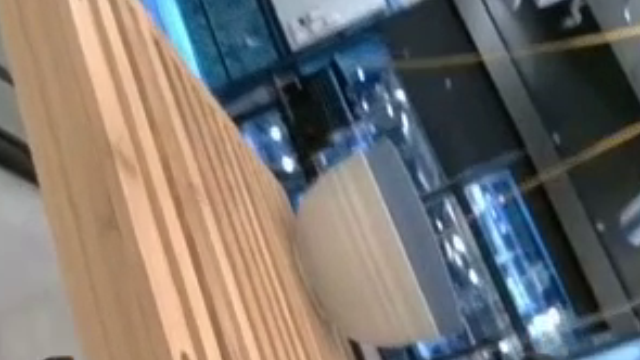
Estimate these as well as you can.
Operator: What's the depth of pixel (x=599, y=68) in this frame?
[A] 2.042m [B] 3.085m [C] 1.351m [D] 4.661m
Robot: [D] 4.661m
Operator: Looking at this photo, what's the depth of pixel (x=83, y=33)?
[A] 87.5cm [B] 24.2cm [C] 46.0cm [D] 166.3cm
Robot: [B] 24.2cm
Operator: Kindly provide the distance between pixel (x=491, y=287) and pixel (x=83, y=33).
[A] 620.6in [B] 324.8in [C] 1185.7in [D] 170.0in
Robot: [D] 170.0in
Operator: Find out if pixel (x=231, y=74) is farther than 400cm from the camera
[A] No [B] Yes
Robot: [B] Yes
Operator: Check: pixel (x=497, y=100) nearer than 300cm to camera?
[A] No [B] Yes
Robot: [A] No
